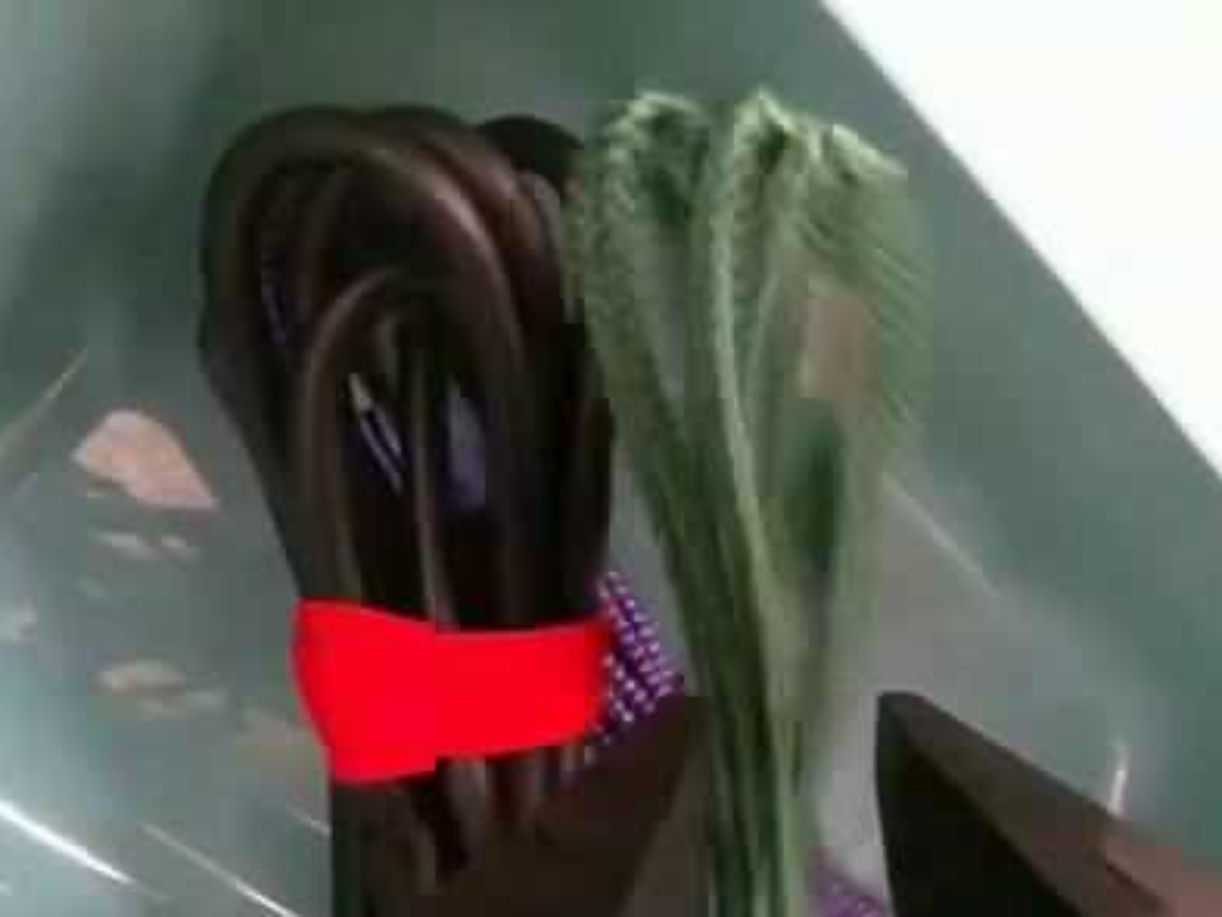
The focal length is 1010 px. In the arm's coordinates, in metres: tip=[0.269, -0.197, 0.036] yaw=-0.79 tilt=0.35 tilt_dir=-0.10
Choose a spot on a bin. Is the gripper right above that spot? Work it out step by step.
Bin: at (4, 744)
Where the gripper would land: (797, 728)
Offset right in the picture ≈ -0.092 m
Offset up in the picture ≈ -0.007 m
Picture right, in the arm's axes = (cos(yaw), sin(yaw)) = (cos(-0.79), sin(-0.79)) = (0.704, -0.710)
Picture up, in the arm's axes = (-sin(yaw), cos(yaw)) = (0.710, 0.704)
Move = offset right × picture right + offset up × picture up = -0.092 × (0.704, -0.710) + (-0.007) × (0.710, 0.704) = (-0.070, 0.060) m
Goal = tip + move = (0.269, -0.197) + (-0.070, 0.060) = (0.199, -0.137) m
Distance to move = √((-0.070)² + 0.060²) = 0.092 m
Lined up (within 0.02 m)? 0.092 ≥ 0.02, so no
